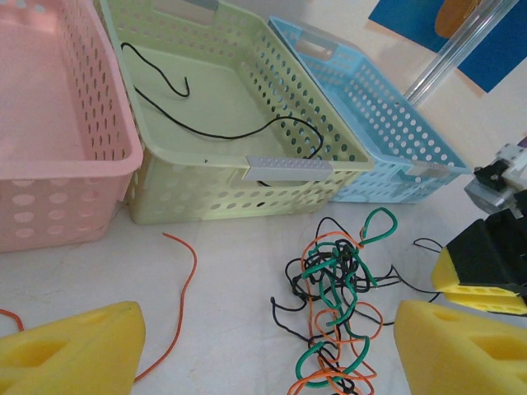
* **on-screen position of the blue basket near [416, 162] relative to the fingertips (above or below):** above
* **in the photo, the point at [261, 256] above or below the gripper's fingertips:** above
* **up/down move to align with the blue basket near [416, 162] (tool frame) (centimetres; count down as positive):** 4.3
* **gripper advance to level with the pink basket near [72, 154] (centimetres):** 16.8
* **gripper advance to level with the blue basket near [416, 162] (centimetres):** 25.6
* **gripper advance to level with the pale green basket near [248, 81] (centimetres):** 40.8
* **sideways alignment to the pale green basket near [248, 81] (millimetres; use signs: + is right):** -27
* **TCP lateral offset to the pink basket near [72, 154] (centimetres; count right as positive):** -15.1
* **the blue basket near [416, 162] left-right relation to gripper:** right
